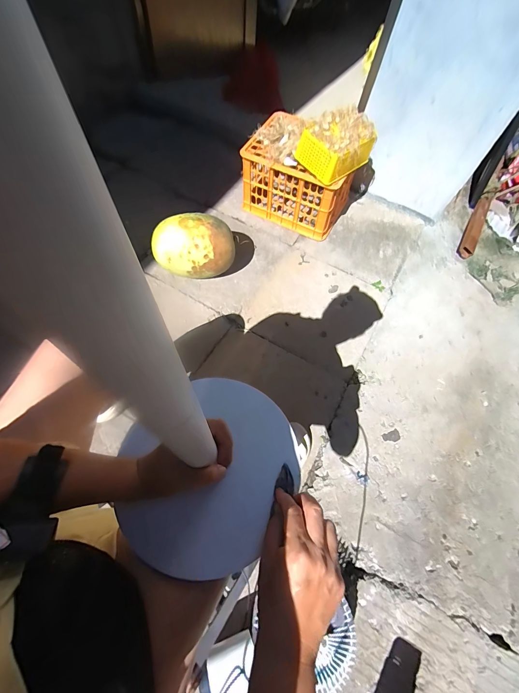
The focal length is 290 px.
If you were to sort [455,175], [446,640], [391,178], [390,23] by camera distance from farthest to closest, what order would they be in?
1. [391,178]
2. [455,175]
3. [390,23]
4. [446,640]

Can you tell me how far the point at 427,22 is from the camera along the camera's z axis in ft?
3.190

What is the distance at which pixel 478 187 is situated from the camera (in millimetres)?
1477

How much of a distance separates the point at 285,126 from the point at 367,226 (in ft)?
1.915

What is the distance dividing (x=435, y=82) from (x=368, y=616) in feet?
5.691

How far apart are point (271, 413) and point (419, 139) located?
145.0 cm

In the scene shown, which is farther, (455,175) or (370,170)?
(370,170)

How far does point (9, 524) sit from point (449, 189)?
174.3 cm

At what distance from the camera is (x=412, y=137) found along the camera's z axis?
124.8 cm

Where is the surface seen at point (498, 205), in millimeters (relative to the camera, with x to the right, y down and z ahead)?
(1332, -783, 1603)

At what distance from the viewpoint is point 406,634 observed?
69.0cm

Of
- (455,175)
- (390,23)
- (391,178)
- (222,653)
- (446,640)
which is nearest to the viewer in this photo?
(222,653)

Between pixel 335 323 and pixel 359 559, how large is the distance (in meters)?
0.778

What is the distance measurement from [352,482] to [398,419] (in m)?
0.287

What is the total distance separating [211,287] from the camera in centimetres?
120.7

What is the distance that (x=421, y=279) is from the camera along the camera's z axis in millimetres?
1330

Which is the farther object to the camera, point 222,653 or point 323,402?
point 323,402

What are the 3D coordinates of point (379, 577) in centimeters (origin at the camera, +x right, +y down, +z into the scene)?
(31.3, 60.3, 75.3)

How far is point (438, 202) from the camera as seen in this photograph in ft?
4.519

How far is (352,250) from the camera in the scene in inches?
54.52

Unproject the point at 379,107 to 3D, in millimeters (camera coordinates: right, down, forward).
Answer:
(503, -1001, 1208)

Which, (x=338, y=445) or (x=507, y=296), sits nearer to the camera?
(x=338, y=445)

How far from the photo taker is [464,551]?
2.653 ft
